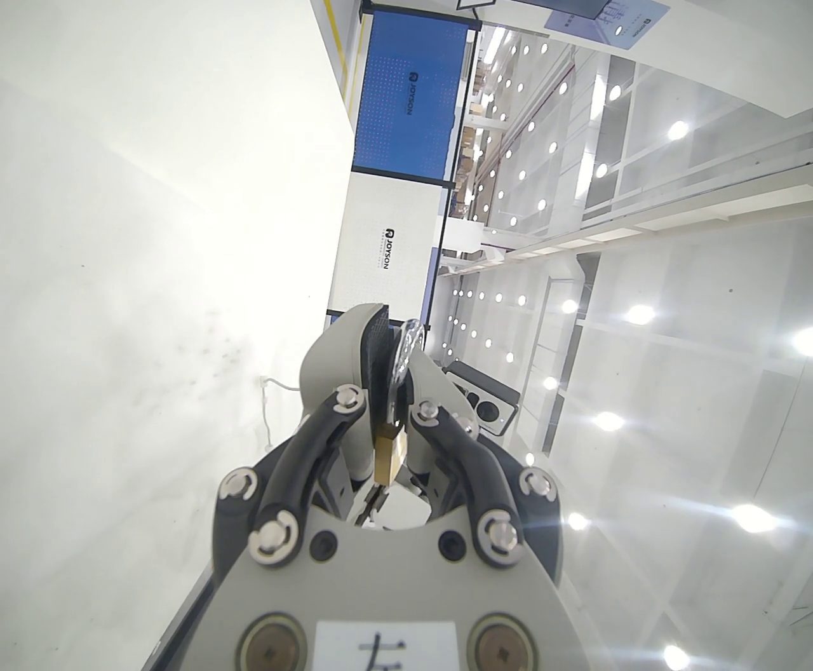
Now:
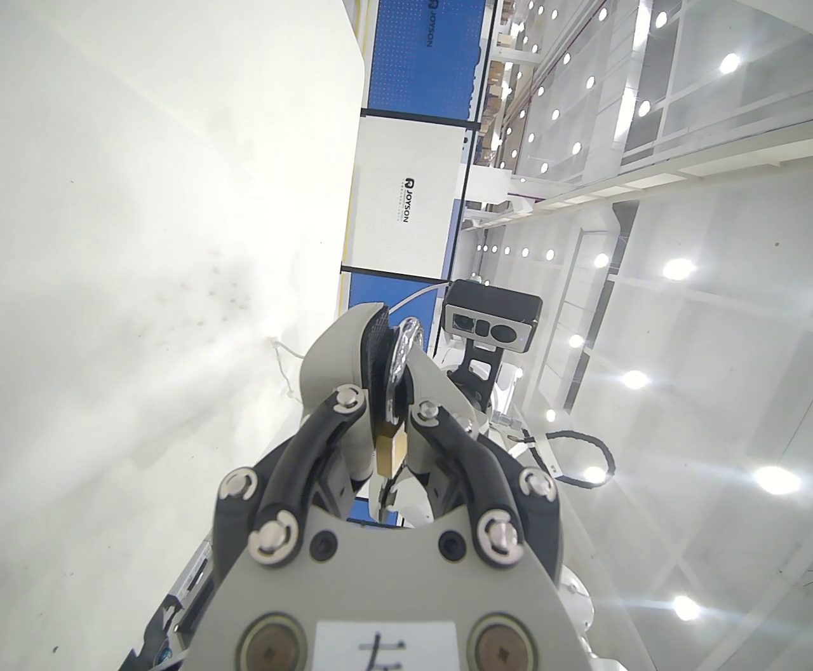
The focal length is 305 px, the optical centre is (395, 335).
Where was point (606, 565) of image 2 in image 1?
[593, 617]
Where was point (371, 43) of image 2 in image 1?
[357, 109]
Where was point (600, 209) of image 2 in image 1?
[566, 259]
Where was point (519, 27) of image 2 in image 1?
[489, 97]
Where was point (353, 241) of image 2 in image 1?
[336, 286]
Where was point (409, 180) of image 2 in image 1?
[389, 231]
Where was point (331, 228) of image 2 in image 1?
[319, 281]
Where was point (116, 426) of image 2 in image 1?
[108, 490]
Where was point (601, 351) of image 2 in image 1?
[575, 392]
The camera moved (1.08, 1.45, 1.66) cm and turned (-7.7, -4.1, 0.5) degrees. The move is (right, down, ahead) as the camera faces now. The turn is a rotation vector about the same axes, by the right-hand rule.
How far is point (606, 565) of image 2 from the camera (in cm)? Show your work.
Match in image 1: (593, 617)
Lens distortion: too large to triangulate
Estimated depth ≈ 652.1 cm
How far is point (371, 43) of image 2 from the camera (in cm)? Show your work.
Match in image 1: (357, 109)
Lens distortion: too large to triangulate
Estimated depth ≈ 245.3 cm
